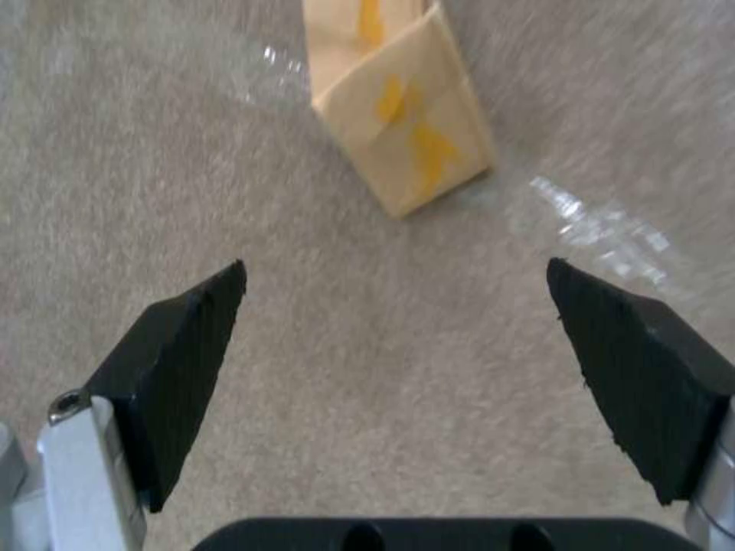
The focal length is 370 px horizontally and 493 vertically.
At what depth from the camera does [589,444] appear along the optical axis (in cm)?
24.5

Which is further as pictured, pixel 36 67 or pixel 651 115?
pixel 36 67

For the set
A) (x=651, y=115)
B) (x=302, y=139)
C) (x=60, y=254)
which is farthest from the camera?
(x=60, y=254)

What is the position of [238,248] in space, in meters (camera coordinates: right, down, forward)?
(-0.111, -0.019, 0.318)

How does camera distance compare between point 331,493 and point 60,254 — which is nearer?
point 331,493

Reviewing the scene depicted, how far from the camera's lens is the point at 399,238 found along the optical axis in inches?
11.18

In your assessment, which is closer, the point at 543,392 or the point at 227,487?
the point at 543,392

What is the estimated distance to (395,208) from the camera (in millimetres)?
260

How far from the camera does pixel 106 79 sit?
364mm

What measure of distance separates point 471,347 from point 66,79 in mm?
438

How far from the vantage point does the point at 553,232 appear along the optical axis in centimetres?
25.6

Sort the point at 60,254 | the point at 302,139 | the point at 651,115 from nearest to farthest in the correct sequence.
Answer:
the point at 651,115 → the point at 302,139 → the point at 60,254

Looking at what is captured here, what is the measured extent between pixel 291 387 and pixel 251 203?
121mm

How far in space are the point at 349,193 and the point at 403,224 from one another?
1.89 inches

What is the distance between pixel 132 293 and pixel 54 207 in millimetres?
120

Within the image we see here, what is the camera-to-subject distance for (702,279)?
23.4 centimetres

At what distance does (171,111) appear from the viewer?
34.3 cm

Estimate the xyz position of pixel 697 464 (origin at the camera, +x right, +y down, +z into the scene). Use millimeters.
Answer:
(64, 27, 72)

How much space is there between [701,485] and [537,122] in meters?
0.23

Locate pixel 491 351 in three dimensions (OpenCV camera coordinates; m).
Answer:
(0.087, 0.039, 0.263)

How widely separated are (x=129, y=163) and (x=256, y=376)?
0.20 metres

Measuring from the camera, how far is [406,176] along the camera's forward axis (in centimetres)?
24.4

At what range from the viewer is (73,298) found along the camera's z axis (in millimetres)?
360
